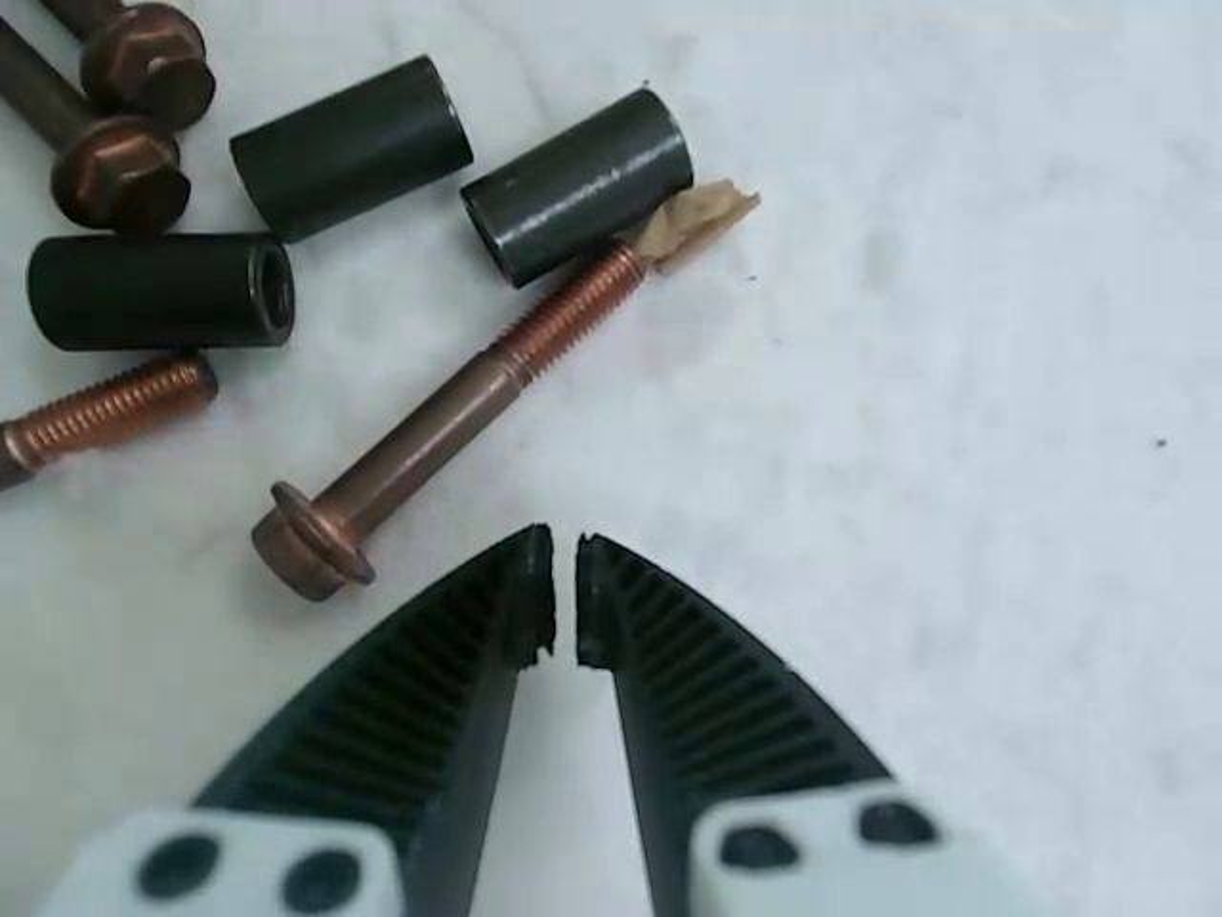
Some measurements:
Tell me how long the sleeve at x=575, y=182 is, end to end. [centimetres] around 3.6 centimetres
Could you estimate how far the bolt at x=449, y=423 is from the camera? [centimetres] around 13.7 centimetres
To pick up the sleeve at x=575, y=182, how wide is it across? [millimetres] around 18 millimetres
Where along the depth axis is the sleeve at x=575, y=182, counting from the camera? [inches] around 5.4 inches
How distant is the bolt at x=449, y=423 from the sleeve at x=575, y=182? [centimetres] around 4.3 centimetres
